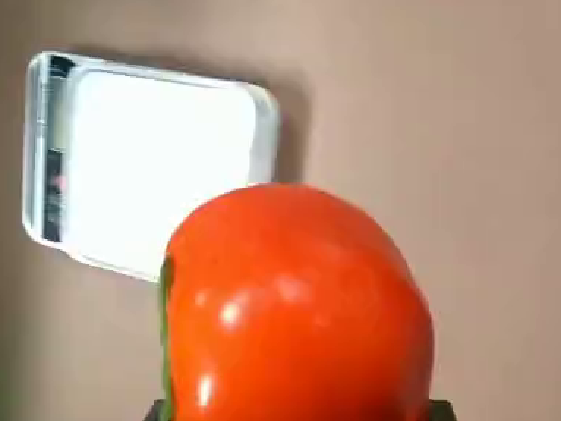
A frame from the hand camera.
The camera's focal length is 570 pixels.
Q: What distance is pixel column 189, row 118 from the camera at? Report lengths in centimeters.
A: 37.0 centimeters
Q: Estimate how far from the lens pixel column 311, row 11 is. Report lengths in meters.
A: 0.364 meters
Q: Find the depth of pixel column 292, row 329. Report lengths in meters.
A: 0.119 meters
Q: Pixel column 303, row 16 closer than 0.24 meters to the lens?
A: no
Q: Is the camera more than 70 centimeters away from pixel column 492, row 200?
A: no
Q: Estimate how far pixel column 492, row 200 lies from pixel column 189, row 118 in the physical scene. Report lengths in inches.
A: 7.8 inches
